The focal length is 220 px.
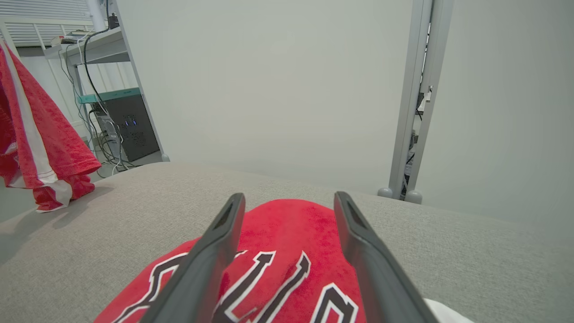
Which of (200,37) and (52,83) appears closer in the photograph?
(200,37)

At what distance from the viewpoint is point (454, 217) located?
0.990 feet

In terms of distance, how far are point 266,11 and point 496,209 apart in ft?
2.419

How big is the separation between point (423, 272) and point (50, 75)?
2.519 meters

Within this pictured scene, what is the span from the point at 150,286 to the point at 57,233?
0.303 metres

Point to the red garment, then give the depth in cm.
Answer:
[49,135], 34.8 cm

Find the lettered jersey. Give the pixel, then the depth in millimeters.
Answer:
(287,233), 152 millimeters

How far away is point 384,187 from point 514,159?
0.275m

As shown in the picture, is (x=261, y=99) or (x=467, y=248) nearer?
(x=467, y=248)

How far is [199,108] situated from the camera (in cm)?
80.4

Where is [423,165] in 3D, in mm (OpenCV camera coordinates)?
(343, 12, 537)

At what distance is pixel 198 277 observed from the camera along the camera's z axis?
0.063 metres

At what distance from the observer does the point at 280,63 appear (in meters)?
0.599

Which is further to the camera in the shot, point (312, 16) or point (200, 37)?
point (200, 37)

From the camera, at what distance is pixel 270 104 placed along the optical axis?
26.09 inches

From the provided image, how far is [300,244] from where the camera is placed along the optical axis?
144mm

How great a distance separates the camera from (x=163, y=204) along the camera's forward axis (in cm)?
35.4

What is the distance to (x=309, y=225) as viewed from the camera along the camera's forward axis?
158 mm

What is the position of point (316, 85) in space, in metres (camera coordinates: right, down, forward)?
(0.084, -0.197, 0.576)
